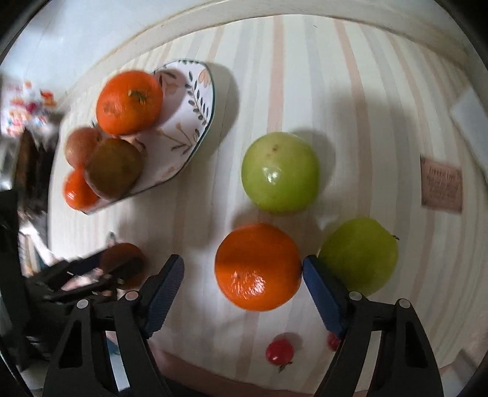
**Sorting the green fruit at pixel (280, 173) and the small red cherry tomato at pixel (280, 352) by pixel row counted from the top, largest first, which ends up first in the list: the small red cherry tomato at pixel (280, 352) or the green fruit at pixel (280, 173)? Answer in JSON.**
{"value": "the small red cherry tomato"}

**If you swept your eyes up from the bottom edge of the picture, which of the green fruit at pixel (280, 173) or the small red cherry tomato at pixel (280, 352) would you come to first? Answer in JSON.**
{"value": "the small red cherry tomato"}

